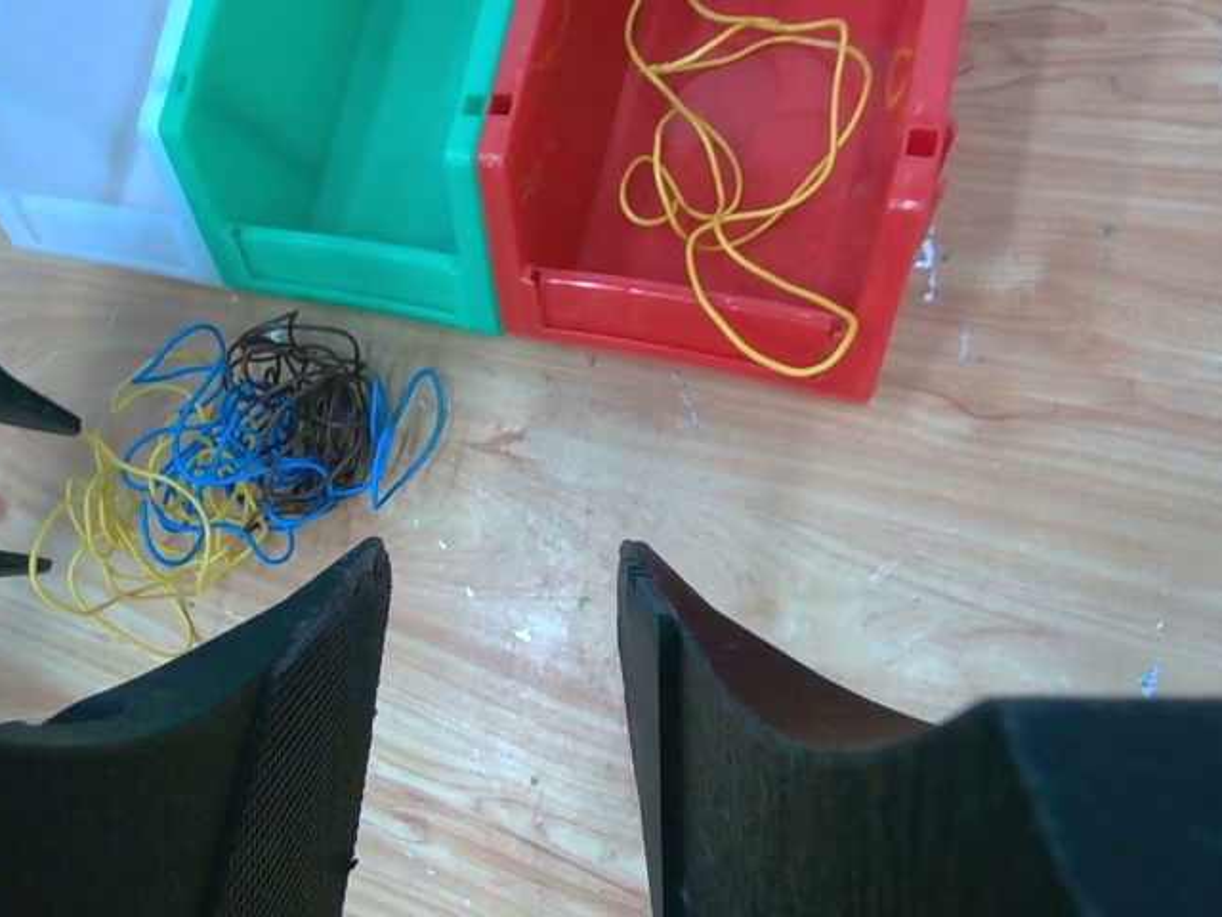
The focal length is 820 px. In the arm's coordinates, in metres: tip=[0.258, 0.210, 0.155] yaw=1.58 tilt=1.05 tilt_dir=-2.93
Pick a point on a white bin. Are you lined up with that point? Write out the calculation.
White bin: pixel (54, 65)
Spot straight below the gripper: (659, 569)
Offset right in the image ≈ -0.248 m
Offset up in the image ≈ 0.213 m
Image right, in the arm's axes = (cos(yaw), sin(yaw)) = (cos(1.58), sin(1.58)) = (-0.009, 1.000)
Image up, in the arm's axes = (-sin(yaw), cos(yaw)) = (-1.000, -0.009)
Move = offset right × image right + offset up × image up = -0.248 × (-0.009, 1.000) + 0.213 × (-1.000, -0.009) = (-0.211, -0.250) m
Target = tip + move = (0.258, 0.210) + (-0.211, -0.250) = (0.047, -0.040) m
Length of the move = √((-0.211)² + (-0.250)²) = 0.327 m
Lined up (within 0.02 m)? 0.327 ≥ 0.02, so no
